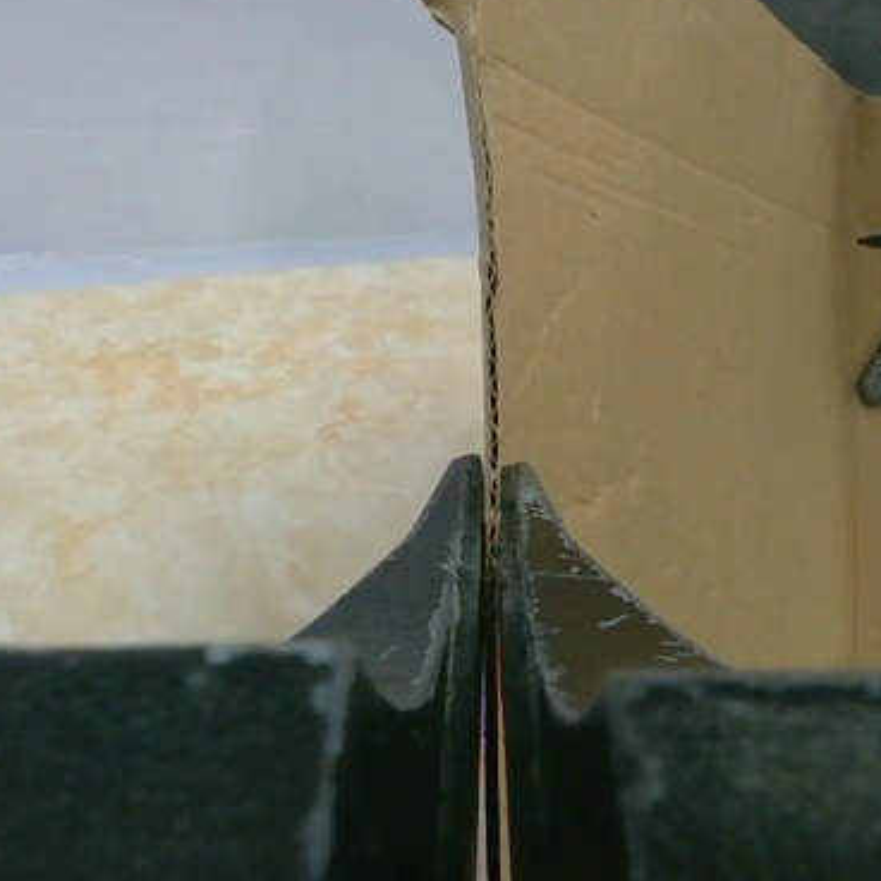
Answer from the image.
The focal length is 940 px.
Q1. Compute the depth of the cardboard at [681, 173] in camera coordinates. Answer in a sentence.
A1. The distance between the lens and the cardboard is 24 centimeters.

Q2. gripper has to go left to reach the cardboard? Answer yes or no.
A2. no

